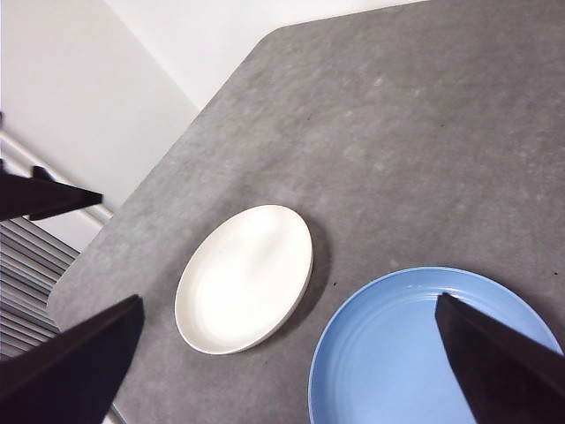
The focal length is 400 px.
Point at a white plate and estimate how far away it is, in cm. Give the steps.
Pixel: (244, 282)
Endpoints: (185, 340), (303, 222)
Apparent span = √((303 − 185)² + (340 − 222)²) = 167 px
Physical span ≈ 19.4 cm
Distance from the camera = focal length × physical span / apparent span = 400 × 19.4 / 167 = 46.5 cm
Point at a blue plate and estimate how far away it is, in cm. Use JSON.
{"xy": [381, 370], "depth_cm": 35.2}
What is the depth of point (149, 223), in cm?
71.1
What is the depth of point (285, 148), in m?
0.632
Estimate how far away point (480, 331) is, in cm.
9.6
